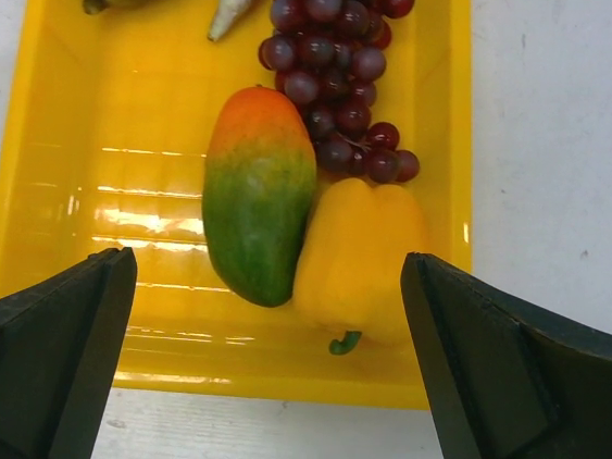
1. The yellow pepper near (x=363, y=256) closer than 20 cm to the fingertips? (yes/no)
yes
